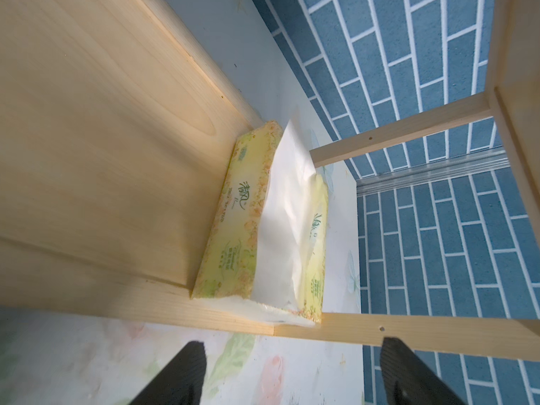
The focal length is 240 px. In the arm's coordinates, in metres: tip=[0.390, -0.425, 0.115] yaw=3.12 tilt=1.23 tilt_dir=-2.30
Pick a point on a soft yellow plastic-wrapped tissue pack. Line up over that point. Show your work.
Soft yellow plastic-wrapped tissue pack: at (226, 277)
Where the gripper would land: (153, 328)
Offset right in the picture ≈ 0.011 m
Offset up in the picture ≈ 0.026 m
Picture right, in the arm's axes = (cos(yaw), sin(yaw)) = (cos(3.12), sin(3.12)) = (-1.000, 0.022)
Picture up, in the arm's axes = (-sin(yaw), cos(yaw)) = (-0.022, -1.000)
Move = offset right × picture right + offset up × picture up = 0.011 × (-1.000, 0.022) + 0.026 × (-0.022, -1.000) = (-0.012, -0.026) m
New position = tip + move = (0.390, -0.425) + (-0.012, -0.026) = (0.378, -0.451) m
Distance to move = √((-0.012)² + (-0.026)²) = 0.029 m
Lined up to begin with (within 0.02 m)? 0.029 ≥ 0.02, so no
